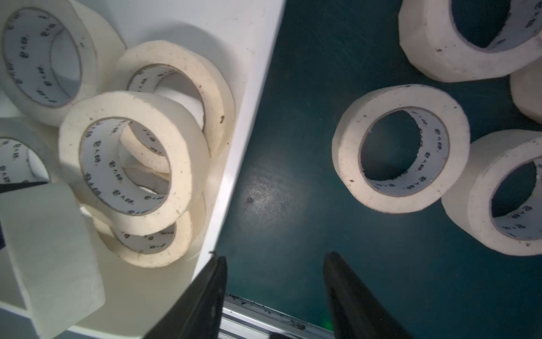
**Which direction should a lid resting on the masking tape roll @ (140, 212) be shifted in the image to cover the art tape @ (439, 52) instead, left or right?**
right

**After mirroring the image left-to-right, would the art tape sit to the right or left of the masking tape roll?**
left

